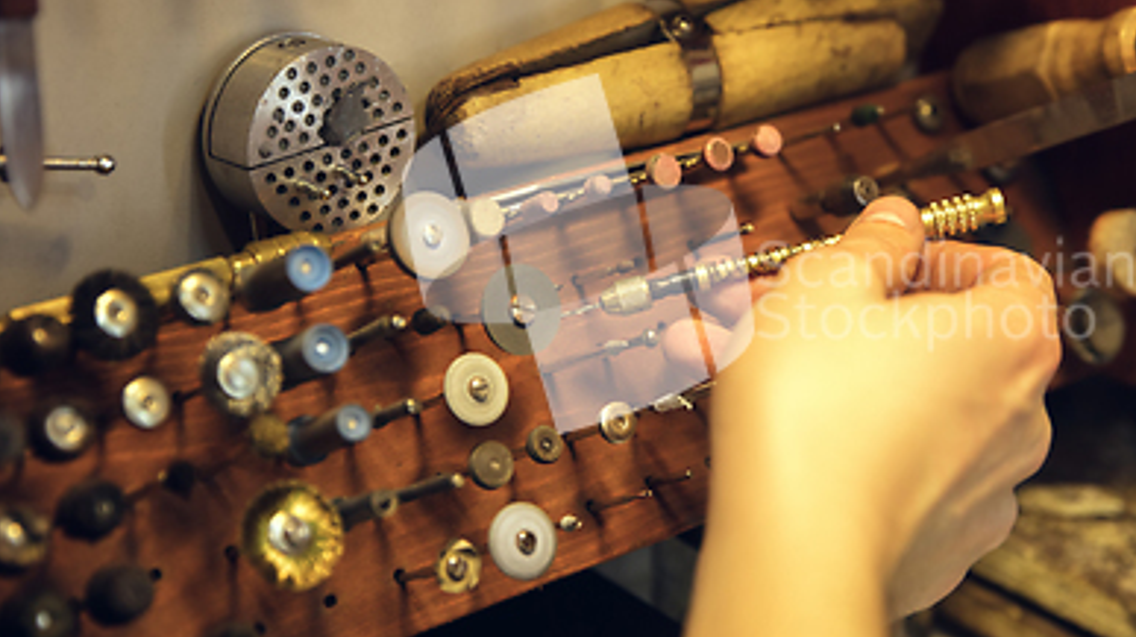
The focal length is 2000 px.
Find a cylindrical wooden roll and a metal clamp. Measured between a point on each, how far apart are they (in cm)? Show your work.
Cylindrical wooden roll: pixel (658, 80), depth ~ 71.4 cm
Metal clamp: pixel (694, 57), depth ~ 72.3 cm
Gap in the image plane ~ 1.6 cm
Depth gap = 72.3 - 71.4 = 0.9 cm
Straight-line distance = sqrt(gap in the image plane**2 + depth gap**2) = sqrt(1.6**2 + 0.9**2) = 1.8 cm
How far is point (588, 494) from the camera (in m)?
0.666
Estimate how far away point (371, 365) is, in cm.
64.3
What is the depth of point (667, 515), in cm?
67.8
